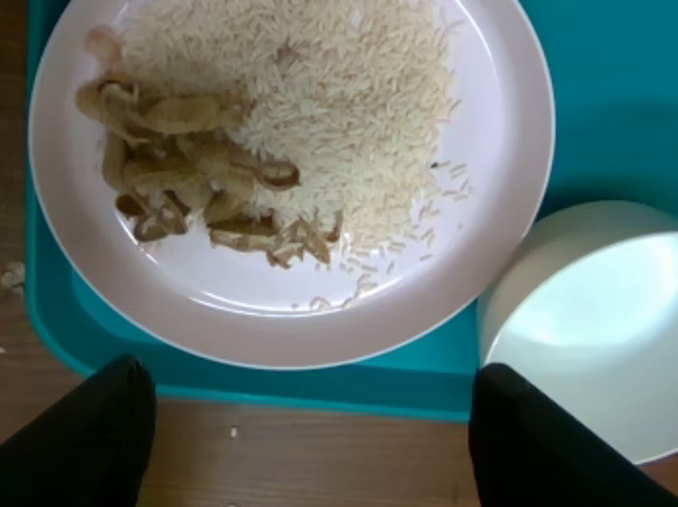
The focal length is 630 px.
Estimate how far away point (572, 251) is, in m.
0.229
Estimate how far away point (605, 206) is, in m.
0.252
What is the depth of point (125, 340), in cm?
27.6
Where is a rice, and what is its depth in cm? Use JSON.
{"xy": [280, 18], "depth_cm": 21.2}
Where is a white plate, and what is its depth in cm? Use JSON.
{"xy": [224, 305], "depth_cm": 26.5}
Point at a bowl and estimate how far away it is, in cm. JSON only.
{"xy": [634, 309], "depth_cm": 28.6}
